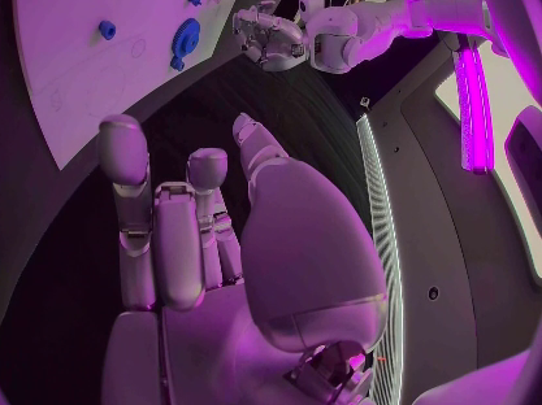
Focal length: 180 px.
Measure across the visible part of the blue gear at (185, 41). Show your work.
Physical size ≈ 7.4 cm
Opposite edges: (173, 66), (195, 21)
Size in pixels = sqrt((195 - 173)^2 + (66 - 21)^2) = 50 px
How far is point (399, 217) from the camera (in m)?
1.156
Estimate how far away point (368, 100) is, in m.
2.175
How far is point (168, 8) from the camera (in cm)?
17.3
